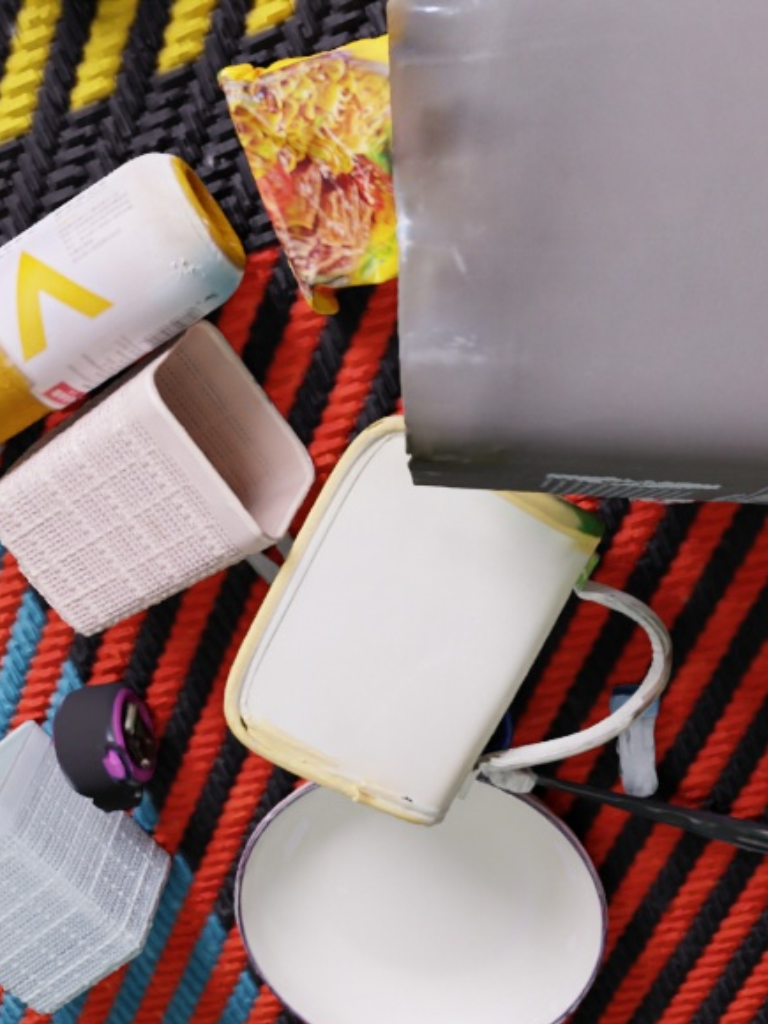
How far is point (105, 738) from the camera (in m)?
0.784
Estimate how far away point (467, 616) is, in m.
0.703
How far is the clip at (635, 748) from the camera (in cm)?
79.9
